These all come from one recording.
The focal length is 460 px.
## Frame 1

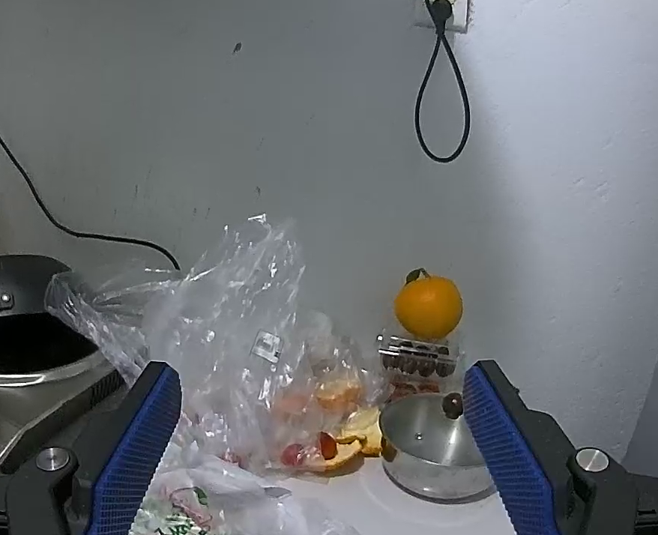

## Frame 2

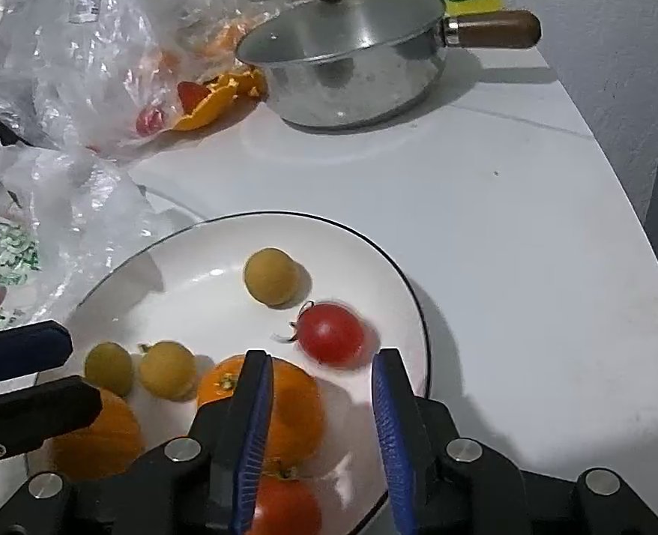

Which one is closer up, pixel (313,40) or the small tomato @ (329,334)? The small tomato @ (329,334).
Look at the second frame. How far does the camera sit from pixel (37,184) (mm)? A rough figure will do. 238 millimeters.
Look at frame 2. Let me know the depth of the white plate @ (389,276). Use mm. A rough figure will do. 182 millimeters.
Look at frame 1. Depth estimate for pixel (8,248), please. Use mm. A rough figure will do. 807 millimeters.
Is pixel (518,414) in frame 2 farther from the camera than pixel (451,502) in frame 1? No.
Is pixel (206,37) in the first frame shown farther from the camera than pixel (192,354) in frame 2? Yes.
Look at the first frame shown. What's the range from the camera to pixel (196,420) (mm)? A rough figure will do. 499 millimeters.
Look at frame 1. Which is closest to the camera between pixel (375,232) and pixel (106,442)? Pixel (106,442).
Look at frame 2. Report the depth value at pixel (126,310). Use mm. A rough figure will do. 227 millimeters.
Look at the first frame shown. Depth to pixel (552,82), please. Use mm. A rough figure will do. 664 millimeters.
